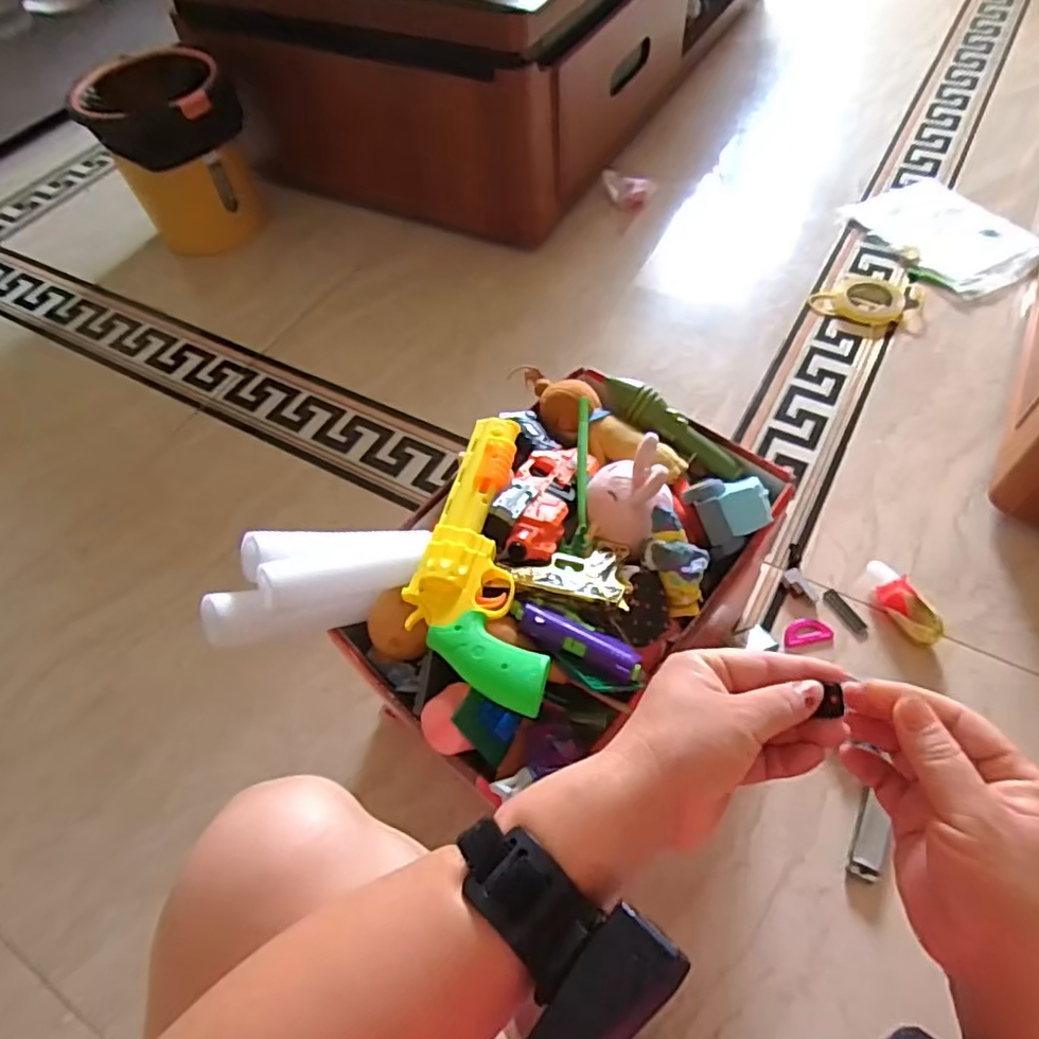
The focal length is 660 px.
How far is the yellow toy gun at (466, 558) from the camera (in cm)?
53.5
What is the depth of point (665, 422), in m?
0.647
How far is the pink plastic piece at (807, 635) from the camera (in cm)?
81.5
